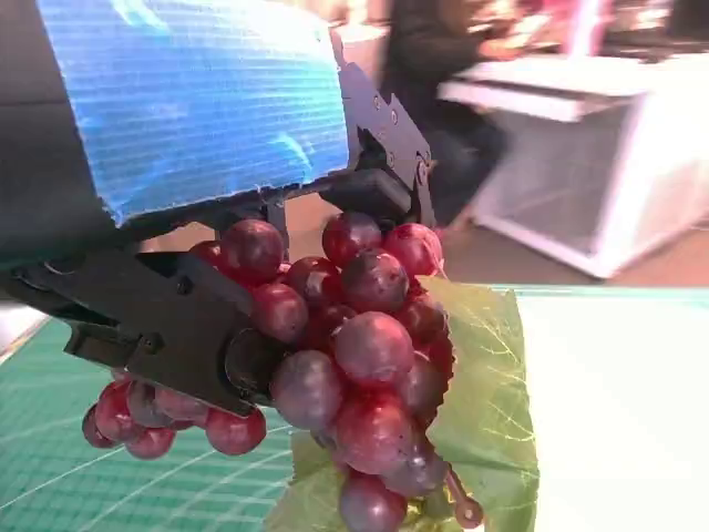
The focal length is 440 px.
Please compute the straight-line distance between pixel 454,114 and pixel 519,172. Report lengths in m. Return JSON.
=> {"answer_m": 0.44}
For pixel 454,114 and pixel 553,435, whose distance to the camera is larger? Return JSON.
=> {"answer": "pixel 454,114"}
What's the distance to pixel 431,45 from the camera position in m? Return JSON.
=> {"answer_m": 1.36}
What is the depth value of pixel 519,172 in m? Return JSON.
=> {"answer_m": 1.72}
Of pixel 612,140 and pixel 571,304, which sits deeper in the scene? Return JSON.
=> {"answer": "pixel 612,140"}
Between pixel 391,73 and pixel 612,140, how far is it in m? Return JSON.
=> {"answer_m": 0.79}
